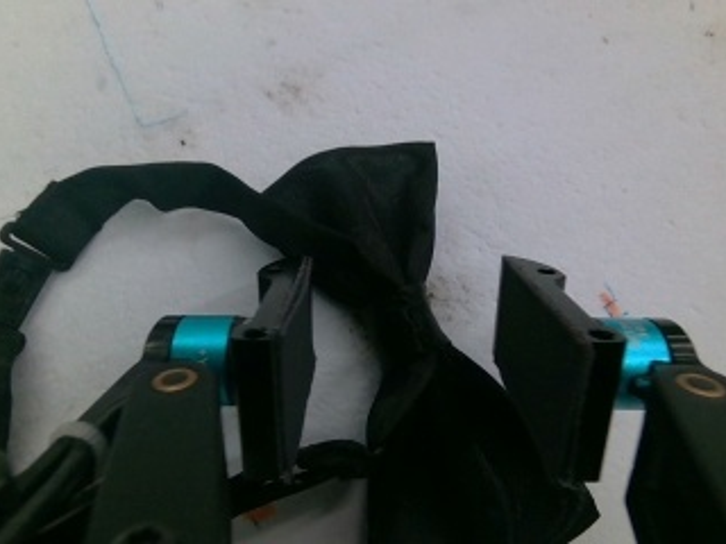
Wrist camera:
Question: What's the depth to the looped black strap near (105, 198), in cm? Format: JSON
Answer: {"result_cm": 12.5}

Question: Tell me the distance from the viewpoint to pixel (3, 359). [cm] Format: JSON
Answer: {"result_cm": 11.2}

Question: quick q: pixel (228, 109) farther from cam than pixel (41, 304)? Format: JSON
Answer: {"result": true}

